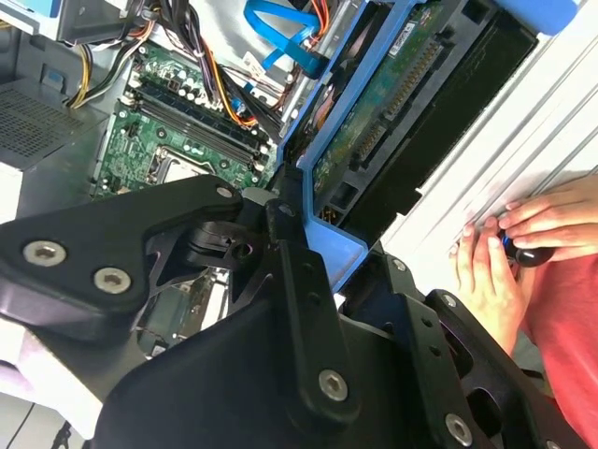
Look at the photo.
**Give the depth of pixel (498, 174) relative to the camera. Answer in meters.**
About 0.450m from the camera.

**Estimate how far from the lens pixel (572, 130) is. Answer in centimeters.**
Pixel (572, 130) sits about 41.9cm away.

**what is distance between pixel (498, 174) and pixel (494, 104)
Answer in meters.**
~0.089m

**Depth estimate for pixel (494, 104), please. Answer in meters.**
Depth: 0.405m.

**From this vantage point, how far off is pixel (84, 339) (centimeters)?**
Its depth is about 6.6cm.

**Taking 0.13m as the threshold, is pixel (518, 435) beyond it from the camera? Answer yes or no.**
No.

